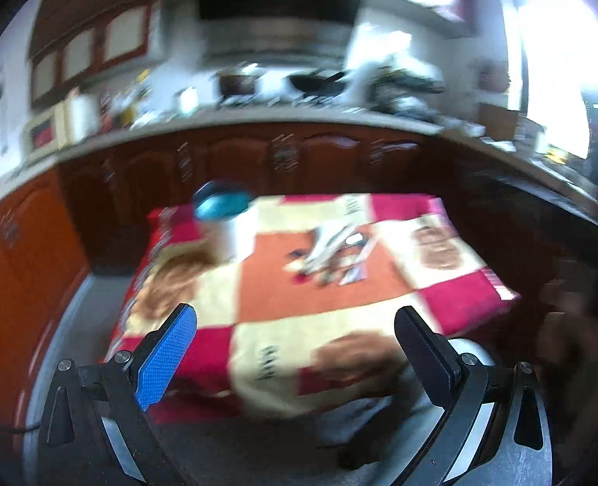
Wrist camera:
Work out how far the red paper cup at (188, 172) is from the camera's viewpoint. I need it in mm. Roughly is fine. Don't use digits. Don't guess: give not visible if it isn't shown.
not visible
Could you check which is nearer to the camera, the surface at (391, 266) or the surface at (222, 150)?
the surface at (391, 266)
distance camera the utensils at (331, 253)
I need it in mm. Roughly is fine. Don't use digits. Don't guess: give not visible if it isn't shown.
five hundred sixteen millimetres
